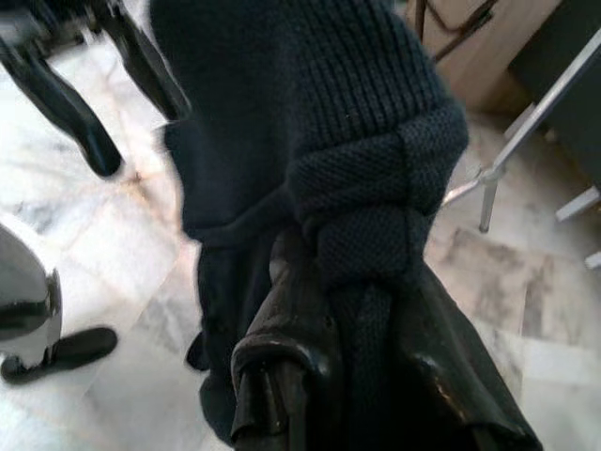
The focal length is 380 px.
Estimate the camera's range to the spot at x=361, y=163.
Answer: 6.1cm
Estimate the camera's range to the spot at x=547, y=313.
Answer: 110.1cm
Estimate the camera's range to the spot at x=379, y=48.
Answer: 6.1cm
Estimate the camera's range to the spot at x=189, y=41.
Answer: 8.6cm
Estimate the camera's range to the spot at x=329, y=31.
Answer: 6.2cm
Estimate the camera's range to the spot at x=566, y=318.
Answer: 111.1cm
